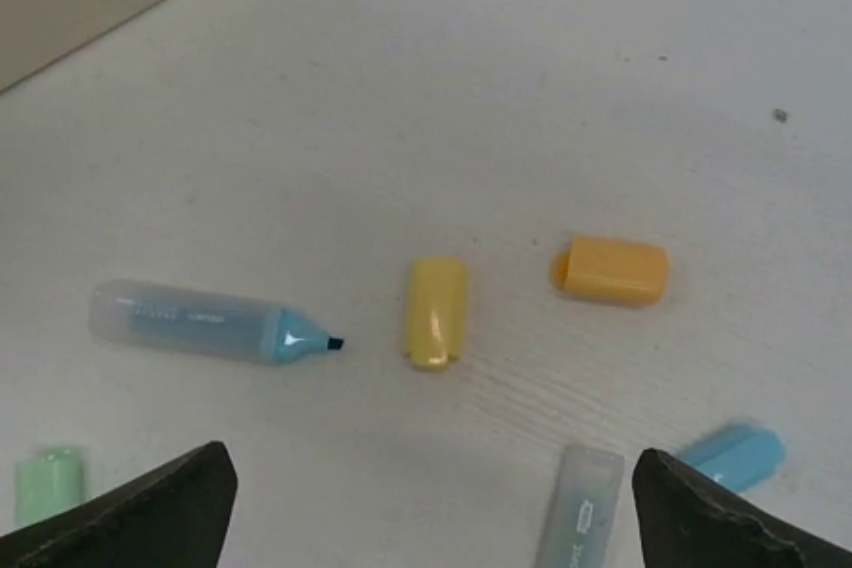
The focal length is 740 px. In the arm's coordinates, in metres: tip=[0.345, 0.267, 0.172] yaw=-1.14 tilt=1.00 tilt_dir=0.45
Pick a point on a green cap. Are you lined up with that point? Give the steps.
Green cap: pixel (51, 480)
Going straight down, the gripper lands at: (458, 465)
Offset right in the picture: about -0.159 m
Offset up in the picture: about -0.007 m
Picture right, in the arm's axes = (cos(yaw), sin(yaw)) = (cos(-1.14), sin(-1.14)) = (0.418, -0.909)
Picture up, in the arm's axes = (-sin(yaw), cos(yaw)) = (0.909, 0.418)
Move = offset right * picture right + offset up * picture up = -0.159 * (0.418, -0.909) + (-0.007) * (0.909, 0.418) = (-0.073, 0.142) m
Target = tip + move = (0.345, 0.267) + (-0.073, 0.142) = (0.272, 0.409) m
Length of the move = sqrt((-0.073)^2 + 0.142^2) = 0.160 m
Lined up (within 0.02 m)? 0.160 >= 0.02, so no
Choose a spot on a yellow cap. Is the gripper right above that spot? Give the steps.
Yellow cap: pixel (435, 324)
Going straight down, the gripper lands at: (458, 465)
Offset right in the picture: about -0.009 m
Offset up in the picture: about 0.055 m
Picture right, in the arm's axes = (cos(yaw), sin(yaw)) = (cos(-1.14), sin(-1.14)) = (0.418, -0.909)
Picture up, in the arm's axes = (-sin(yaw), cos(yaw)) = (0.909, 0.418)
Move = offset right * picture right + offset up * picture up = -0.009 * (0.418, -0.909) + 0.055 * (0.909, 0.418) = (0.046, 0.031) m
Target = tip + move = (0.345, 0.267) + (0.046, 0.031) = (0.391, 0.298) m
Length of the move = sqrt(0.046^2 + 0.031^2) = 0.055 m
Lined up (within 0.02 m)? 0.055 >= 0.02, so no
